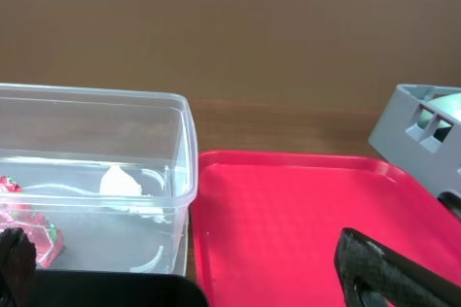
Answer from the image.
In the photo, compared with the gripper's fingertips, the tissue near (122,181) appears higher.
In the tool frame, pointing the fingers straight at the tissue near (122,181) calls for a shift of 2.6 in left and 4.6 in down.
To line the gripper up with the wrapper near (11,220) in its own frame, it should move 4.7 in left and 3.0 in down.
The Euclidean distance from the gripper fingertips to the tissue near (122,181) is 9.6 in.
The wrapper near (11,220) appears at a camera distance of 8.5 in.
